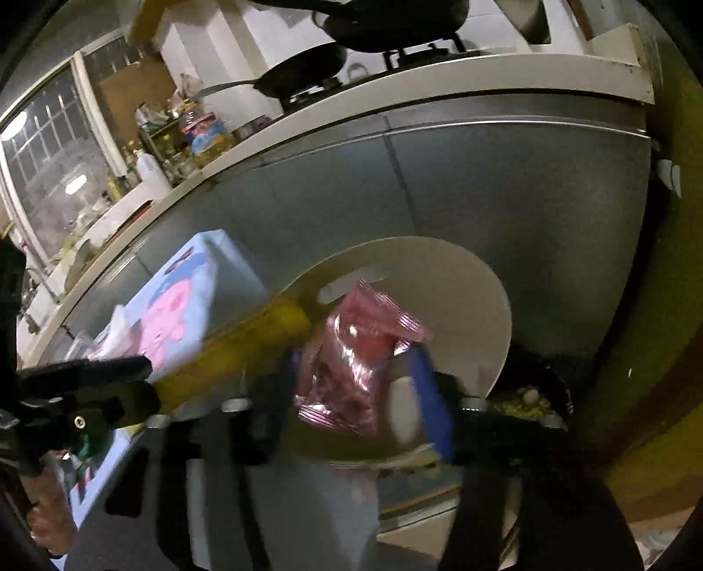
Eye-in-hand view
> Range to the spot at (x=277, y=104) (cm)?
Looking through the camera, the spot at (x=277, y=104) is about 96.5 centimetres away.
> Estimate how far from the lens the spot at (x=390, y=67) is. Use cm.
The distance from the camera to the spot at (x=390, y=67) is 46.9 centimetres.
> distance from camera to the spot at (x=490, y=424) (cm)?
The distance between the lens and the spot at (x=490, y=424) is 6.5 centimetres.
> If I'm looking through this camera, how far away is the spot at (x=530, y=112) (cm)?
Measured from the camera, the spot at (x=530, y=112) is 20.1 centimetres away.
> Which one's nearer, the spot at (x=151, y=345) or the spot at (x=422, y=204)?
Between the spot at (x=422, y=204) and the spot at (x=151, y=345), the nearer to the camera turns out to be the spot at (x=151, y=345).
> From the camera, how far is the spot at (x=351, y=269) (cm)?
The depth of the spot at (x=351, y=269) is 28.4 centimetres.
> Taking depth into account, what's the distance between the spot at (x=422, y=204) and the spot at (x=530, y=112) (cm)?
The estimated distance from the spot at (x=530, y=112) to the spot at (x=422, y=204) is 22.5 centimetres.
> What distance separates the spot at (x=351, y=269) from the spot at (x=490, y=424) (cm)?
Taking depth into account, the spot at (x=351, y=269) and the spot at (x=490, y=424) are 23.1 centimetres apart.
